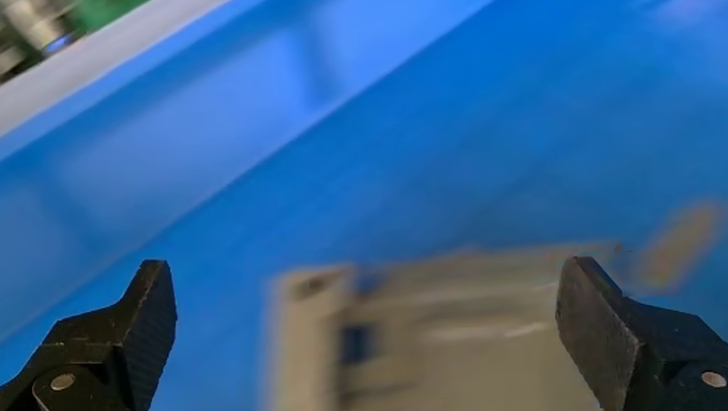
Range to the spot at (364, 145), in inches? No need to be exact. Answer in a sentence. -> The spot at (364, 145) lies at roughly 9in from the camera.
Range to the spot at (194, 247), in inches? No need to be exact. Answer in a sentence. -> The spot at (194, 247) lies at roughly 9in from the camera.
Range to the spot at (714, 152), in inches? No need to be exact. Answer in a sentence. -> The spot at (714, 152) lies at roughly 8in from the camera.
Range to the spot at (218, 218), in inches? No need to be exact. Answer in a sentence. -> The spot at (218, 218) lies at roughly 9in from the camera.
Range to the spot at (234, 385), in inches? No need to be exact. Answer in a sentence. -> The spot at (234, 385) lies at roughly 7in from the camera.
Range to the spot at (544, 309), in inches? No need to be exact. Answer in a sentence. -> The spot at (544, 309) lies at roughly 7in from the camera.
